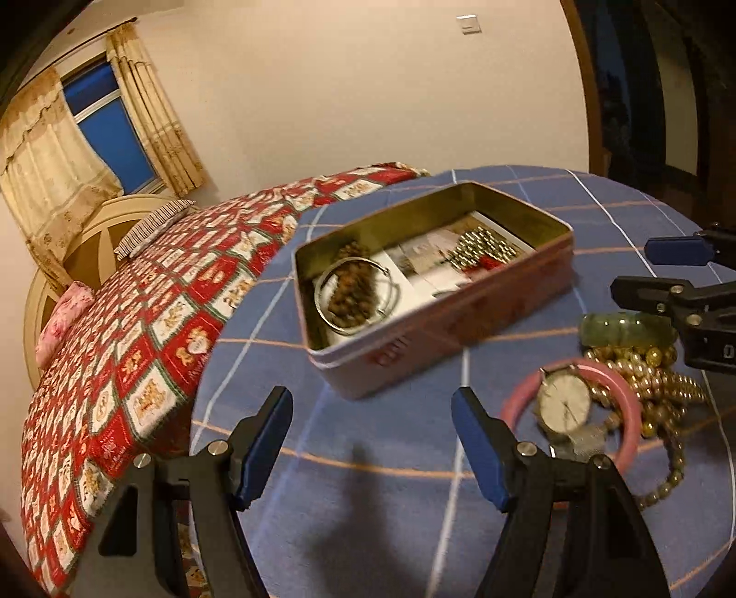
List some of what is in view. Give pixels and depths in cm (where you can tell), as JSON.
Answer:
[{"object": "open tin", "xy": [441, 322], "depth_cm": 15.6}, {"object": "watch", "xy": [563, 405], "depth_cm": 10.5}, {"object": "brown bead string", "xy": [351, 294]}, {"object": "pink bangle", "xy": [630, 414]}]

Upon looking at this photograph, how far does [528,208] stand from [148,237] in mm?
1888

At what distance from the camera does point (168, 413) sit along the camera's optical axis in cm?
24.8

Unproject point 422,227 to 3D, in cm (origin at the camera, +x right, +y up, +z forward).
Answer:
(5.4, 9.4, 28.4)

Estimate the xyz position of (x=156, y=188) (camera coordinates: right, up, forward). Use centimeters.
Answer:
(-159.1, 94.8, 148.0)

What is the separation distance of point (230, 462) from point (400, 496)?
90 millimetres

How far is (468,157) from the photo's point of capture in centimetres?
117.6

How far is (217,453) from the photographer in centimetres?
6.8

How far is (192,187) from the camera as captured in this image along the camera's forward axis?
1.65 metres

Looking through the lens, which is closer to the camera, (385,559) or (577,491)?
(577,491)

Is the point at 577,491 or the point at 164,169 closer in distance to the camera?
the point at 577,491

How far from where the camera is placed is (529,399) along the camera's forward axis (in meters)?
0.13

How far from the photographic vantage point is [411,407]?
15.9 centimetres

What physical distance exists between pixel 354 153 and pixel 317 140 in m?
0.29

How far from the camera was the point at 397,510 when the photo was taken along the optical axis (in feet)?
0.38

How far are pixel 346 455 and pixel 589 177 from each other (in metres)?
0.44

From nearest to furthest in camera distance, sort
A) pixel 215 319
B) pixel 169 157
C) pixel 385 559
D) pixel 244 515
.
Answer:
1. pixel 385 559
2. pixel 244 515
3. pixel 215 319
4. pixel 169 157

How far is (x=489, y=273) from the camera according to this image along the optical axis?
0.488ft
